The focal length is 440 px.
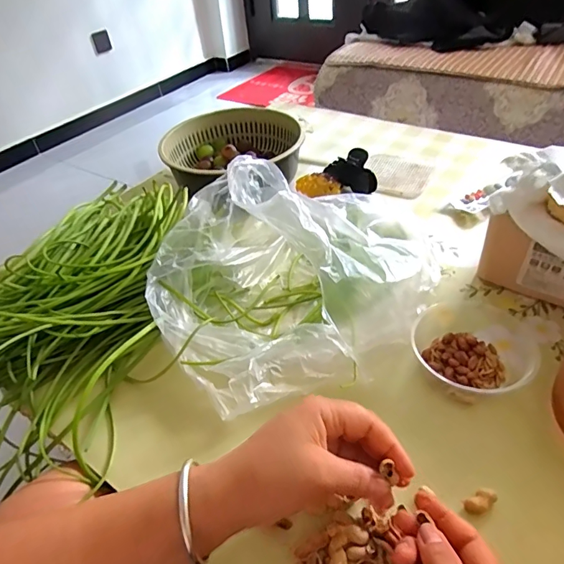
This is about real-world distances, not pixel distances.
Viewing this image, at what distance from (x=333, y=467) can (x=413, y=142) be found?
2.198ft

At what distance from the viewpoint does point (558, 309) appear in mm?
483

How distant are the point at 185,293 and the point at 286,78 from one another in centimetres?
255.2

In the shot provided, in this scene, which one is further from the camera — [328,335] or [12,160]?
[12,160]

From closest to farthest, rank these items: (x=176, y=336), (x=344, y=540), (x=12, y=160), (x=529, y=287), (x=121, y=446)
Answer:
(x=344, y=540)
(x=121, y=446)
(x=176, y=336)
(x=529, y=287)
(x=12, y=160)

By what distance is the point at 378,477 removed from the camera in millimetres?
305

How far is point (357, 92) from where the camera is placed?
1.320m

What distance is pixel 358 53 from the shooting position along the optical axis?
54.78 inches

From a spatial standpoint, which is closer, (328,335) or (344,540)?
(344,540)

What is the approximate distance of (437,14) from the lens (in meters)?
1.514

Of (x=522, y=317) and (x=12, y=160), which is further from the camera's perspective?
(x=12, y=160)

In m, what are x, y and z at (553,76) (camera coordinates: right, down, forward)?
(0.687, -0.520, 1.126)

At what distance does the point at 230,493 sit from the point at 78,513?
0.108 metres

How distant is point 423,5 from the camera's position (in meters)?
1.534

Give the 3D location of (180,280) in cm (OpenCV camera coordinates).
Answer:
(-11.3, -0.2, 49.4)

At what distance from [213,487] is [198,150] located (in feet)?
2.063

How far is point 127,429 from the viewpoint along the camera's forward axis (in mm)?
415

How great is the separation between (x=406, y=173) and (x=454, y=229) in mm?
152

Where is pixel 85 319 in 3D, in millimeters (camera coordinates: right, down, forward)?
(-202, 39, 457)

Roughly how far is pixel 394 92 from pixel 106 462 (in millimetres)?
1224

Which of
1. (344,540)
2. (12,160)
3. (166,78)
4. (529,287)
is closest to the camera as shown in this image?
(344,540)

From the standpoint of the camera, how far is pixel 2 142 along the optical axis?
75.26 inches

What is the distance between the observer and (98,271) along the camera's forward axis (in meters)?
0.485
